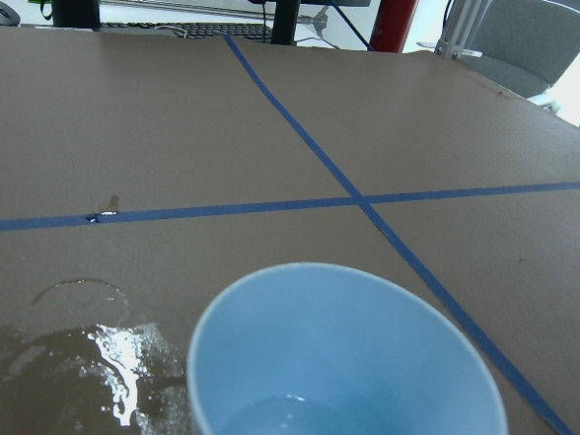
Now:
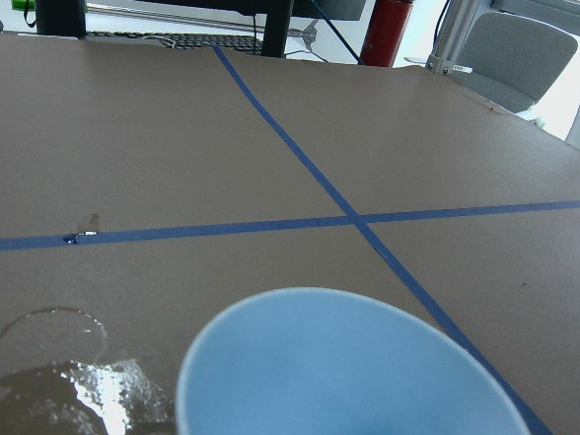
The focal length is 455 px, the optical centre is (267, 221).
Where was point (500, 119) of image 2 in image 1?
[508, 103]
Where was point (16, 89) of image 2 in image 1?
[37, 80]
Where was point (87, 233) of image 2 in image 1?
[107, 213]
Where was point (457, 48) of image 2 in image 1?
[466, 33]
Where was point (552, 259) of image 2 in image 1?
[551, 237]
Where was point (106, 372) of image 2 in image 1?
[128, 334]
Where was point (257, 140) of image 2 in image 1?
[266, 126]
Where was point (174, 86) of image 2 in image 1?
[186, 75]
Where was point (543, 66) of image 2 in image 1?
[558, 49]
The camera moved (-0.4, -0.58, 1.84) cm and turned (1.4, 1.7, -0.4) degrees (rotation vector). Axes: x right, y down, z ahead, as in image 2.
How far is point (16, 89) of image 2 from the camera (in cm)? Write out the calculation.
Same point in image 1: (37, 80)
Lens distortion: small
Corrected for the turn = (37, 80) rotated by (-1.4, -1.7, 0.4) degrees = (23, 88)
Disparity in x = 23 - 16 = 7 px, too small to triangulate
Depth ≈ 40.4 cm
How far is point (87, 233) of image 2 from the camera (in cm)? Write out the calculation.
Same point in image 1: (107, 213)
Lens distortion: small
Corrected for the turn = (107, 213) rotated by (-1.4, -1.7, 0.4) degrees = (92, 223)
Disparity in y = 223 - 233 = -10 px
Pixels from centre = 223 - 221 = 2 px
Depth = (focal length × move down - pixels from centre × move ahead) / disparity = (455 × (-0.58) - 2 × 1.84) / (-10) = (-263.9 - 3.68) / (-10) = -267.58 / (-10) = 26.8 cm
